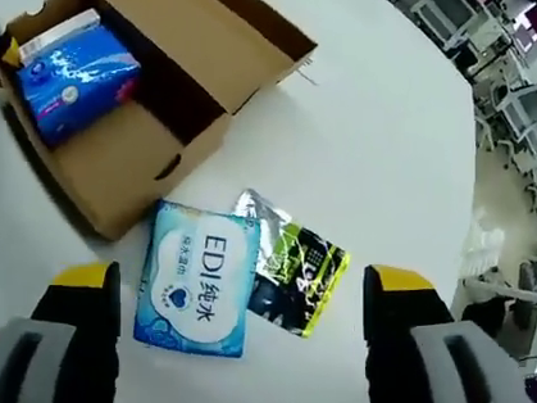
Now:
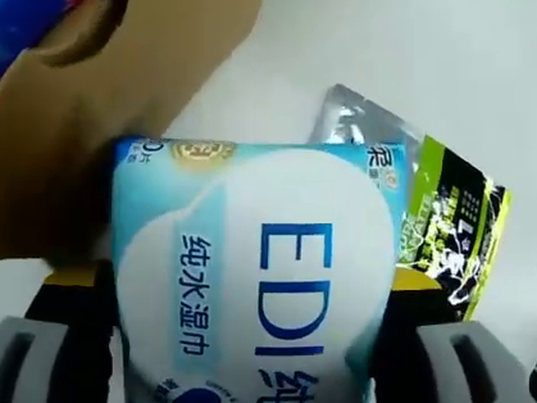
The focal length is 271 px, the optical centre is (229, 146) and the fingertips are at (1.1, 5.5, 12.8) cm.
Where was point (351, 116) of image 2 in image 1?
[252, 204]
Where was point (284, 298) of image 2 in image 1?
[210, 257]
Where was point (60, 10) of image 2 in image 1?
[111, 108]
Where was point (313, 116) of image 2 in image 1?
[234, 201]
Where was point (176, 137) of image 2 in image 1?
[177, 202]
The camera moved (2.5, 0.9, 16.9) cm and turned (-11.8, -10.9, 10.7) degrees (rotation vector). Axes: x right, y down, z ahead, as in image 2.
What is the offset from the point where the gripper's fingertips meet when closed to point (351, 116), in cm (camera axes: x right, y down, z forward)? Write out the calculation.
Match in image 1: (252, 204)
Lens distortion: too large to triangulate
Depth by eye ≈ 13.6 cm
Right of the camera ≈ 6.6 cm
Down from the camera ≈ -1.6 cm
From the fingertips = (right, down, depth) − fingertips = (6.6, -1.6, 13.6) − (1.1, 5.5, 12.8) = (5.5, -7.1, 0.8) cm
Would the fingertips close on that exact spot? no
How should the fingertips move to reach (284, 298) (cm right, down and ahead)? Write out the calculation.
Match in image 1: (210, 257)
Lens distortion: large, but it has little effect on this depth
With the camera's turn undone = (210, 257) rotated by (11.8, 10.9, -10.7) degrees = (276, 194)
Shift in y = 194 − 298 = -104 px
Pixels from centre = 194 − 146 = 48 px
Depth = (focal length × move down − pixels from centre × move ahead) ÷ shift = (271 × 0.9 − 48 × 16.9) ÷ (-104) = (243.9 − 811.2) ÷ (-104) = -567.3 ÷ (-104) = 5.5 cm
Right of the camera ≈ 1.3 cm
Down from the camera ≈ 3.5 cm
From the fingertips = (right, down, depth) − fingertips = (1.3, 3.5, 5.5) − (1.1, 5.5, 12.8) = (0.2, -2.0, -7.3) cm
Would the fingertips close on that exact spot? no
